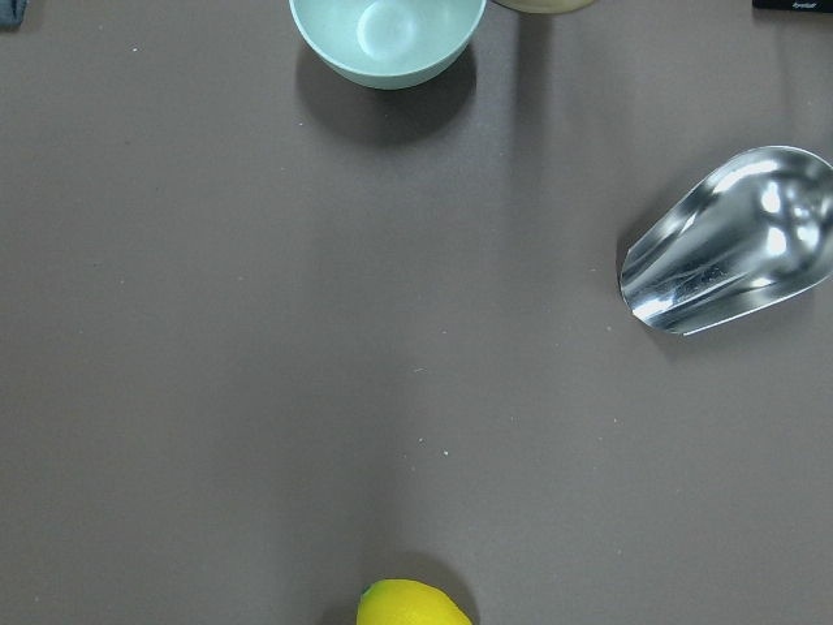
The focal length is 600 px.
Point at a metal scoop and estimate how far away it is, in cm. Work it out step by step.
Pixel: (745, 244)
Edge pixels: (706, 177), (757, 309)
Span in pixels = √((757 - 706)² + (309 - 177)²) = 142 px
True span ≈ 9.3 cm
Distance from the camera = focal length · true span / span in pixels = 600 · 9.3 / 142 = 39.3 cm
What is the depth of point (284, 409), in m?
0.42
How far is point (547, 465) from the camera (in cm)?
41.2
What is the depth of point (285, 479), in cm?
41.6
